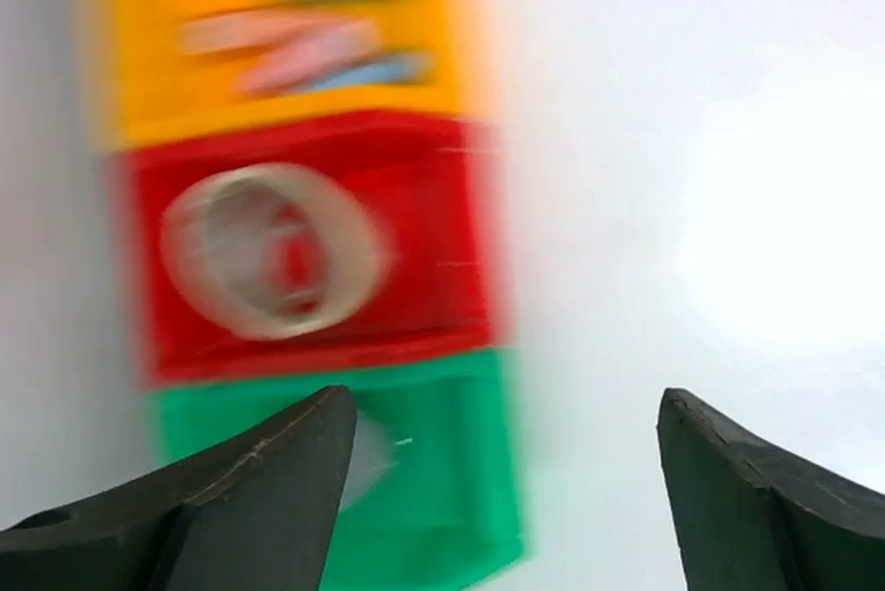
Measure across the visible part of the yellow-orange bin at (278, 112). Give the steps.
Actual span ~ 16.8 cm
Edge pixels: (102, 39), (448, 10)
Span in the image = sqrt((448 - 102)**2 + (39 - 10)**2) = 347 px
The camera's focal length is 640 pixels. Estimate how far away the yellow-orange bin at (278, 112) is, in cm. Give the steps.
Depth = focal length * actual span / span in the image = 640 * 16.8 / 347 = 31.0 cm
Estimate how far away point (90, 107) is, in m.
0.411
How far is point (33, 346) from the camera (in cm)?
39.3
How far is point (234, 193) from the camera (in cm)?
31.8
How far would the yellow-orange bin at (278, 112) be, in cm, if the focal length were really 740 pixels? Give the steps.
Depth = focal length * actual span / span in the image = 740 * 16.8 / 347 = 35.8 cm
